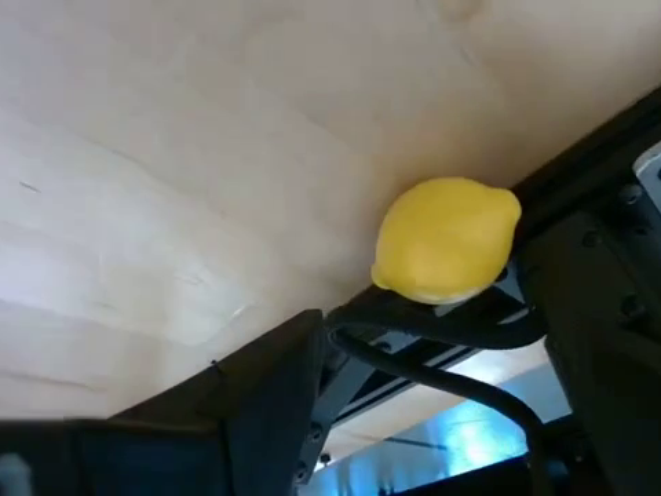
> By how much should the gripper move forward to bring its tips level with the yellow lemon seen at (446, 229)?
54 mm
